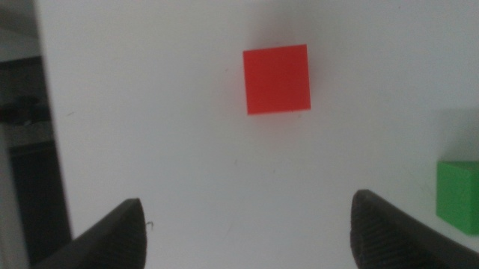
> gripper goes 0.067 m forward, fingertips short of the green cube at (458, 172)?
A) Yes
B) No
A
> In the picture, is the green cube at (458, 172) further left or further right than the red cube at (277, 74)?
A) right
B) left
A
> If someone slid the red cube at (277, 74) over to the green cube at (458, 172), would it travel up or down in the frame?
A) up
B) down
B
